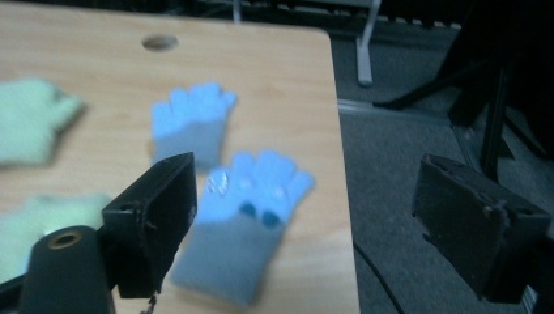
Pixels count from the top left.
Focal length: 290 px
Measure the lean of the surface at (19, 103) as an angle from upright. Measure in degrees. 79
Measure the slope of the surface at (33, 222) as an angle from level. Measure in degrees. 16
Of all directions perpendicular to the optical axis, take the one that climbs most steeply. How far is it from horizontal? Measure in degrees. 42
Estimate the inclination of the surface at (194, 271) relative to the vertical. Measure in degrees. 76
